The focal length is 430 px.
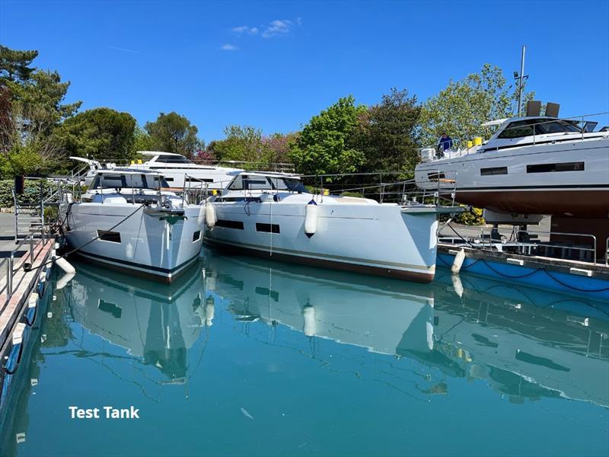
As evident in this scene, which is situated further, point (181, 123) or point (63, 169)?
point (181, 123)

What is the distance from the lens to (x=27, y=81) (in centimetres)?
3453

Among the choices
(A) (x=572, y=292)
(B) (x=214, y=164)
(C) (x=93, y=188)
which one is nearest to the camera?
(A) (x=572, y=292)

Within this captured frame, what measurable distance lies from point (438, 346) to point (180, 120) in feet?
145

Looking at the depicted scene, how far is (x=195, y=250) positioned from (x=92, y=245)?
2.80 m

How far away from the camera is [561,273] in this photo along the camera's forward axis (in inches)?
420

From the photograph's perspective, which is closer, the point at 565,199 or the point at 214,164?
the point at 565,199

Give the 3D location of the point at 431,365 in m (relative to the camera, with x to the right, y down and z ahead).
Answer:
(1.90, 2.06, 6.40)

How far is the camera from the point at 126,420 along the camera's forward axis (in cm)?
456

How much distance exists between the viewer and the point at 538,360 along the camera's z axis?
6.71m

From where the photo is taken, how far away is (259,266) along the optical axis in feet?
45.9

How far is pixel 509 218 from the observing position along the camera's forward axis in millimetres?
13469

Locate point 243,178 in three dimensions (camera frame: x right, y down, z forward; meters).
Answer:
(-2.14, -1.76, 15.06)

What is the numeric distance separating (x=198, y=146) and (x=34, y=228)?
3522cm

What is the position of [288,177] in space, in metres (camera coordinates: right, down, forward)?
(-0.54, -1.74, 14.67)

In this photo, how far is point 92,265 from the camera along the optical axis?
494 inches

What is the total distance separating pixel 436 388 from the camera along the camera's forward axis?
561 cm

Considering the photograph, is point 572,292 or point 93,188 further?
point 93,188

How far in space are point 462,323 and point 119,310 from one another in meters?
7.03

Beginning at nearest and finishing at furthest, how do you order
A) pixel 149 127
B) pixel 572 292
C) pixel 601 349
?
pixel 601 349
pixel 572 292
pixel 149 127

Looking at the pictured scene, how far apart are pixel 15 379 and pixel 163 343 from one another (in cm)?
217

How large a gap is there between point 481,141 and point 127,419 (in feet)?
43.9

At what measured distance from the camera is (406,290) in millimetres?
10875
